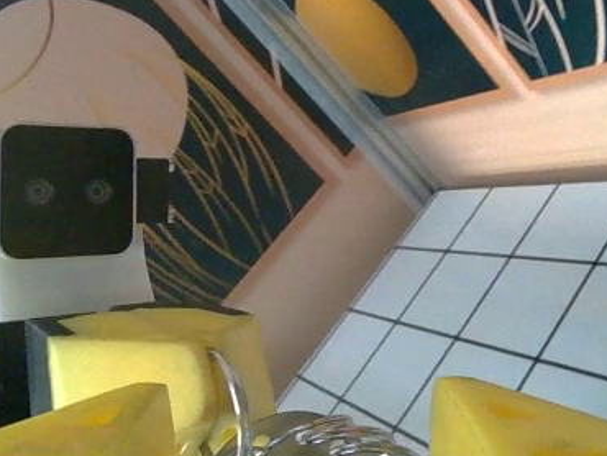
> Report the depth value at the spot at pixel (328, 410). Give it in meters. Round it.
About 0.68 meters
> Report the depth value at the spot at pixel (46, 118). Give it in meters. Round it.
About 0.70 meters
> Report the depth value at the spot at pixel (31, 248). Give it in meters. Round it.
About 0.20 meters
